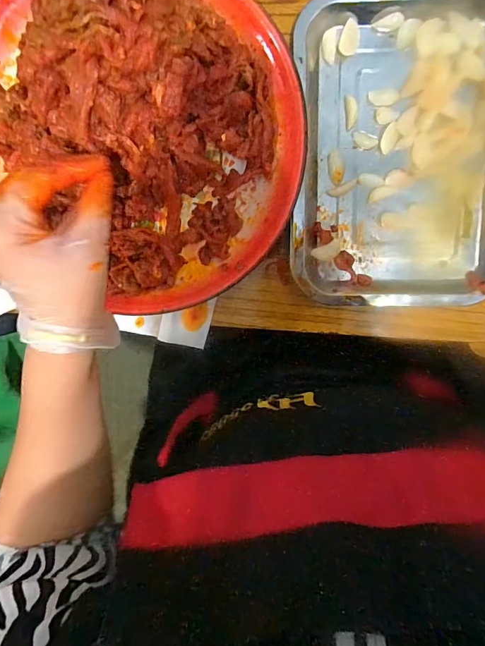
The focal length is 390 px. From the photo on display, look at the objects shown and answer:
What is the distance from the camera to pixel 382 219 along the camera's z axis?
344mm

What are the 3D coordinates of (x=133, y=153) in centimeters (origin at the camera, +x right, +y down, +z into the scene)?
(-8.6, -13.7, 30.8)

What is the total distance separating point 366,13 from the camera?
11.87 inches

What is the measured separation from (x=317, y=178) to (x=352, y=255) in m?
0.077

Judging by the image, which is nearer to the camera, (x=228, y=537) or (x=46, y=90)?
(x=228, y=537)

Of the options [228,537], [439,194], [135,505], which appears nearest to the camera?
[228,537]

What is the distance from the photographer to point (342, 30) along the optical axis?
1.001 feet

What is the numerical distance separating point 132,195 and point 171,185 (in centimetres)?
3.8

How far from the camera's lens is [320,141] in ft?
1.088

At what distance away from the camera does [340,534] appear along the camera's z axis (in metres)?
0.268

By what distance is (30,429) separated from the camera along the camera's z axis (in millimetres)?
291

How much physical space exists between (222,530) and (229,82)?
322mm

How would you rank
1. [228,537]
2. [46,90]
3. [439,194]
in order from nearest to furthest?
[228,537] → [46,90] → [439,194]

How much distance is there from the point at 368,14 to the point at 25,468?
0.443 meters

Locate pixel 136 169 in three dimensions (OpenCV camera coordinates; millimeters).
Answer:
(-86, -127, 317)

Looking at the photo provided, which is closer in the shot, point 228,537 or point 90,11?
point 228,537

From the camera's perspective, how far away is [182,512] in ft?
0.766

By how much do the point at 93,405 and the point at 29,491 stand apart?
0.072 meters

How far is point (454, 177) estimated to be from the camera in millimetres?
323

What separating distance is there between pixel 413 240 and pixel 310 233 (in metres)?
0.094

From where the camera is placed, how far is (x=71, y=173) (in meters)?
0.251

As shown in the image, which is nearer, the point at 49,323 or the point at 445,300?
the point at 49,323

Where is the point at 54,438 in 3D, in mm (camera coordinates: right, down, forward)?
(-135, 81, 297)
